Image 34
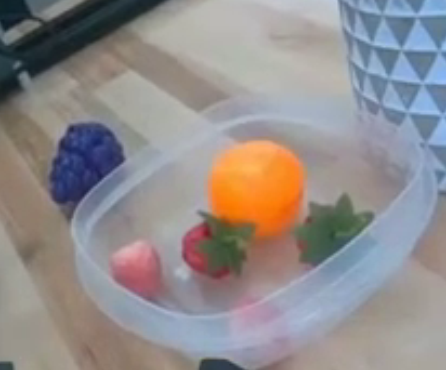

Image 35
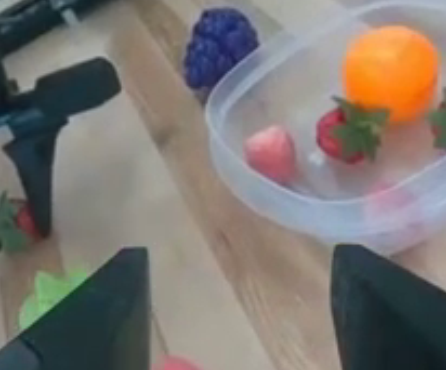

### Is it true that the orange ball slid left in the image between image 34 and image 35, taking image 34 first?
no

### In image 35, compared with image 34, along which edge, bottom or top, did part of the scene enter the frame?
bottom

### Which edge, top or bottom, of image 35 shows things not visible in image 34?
bottom

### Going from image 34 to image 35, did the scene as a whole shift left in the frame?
no

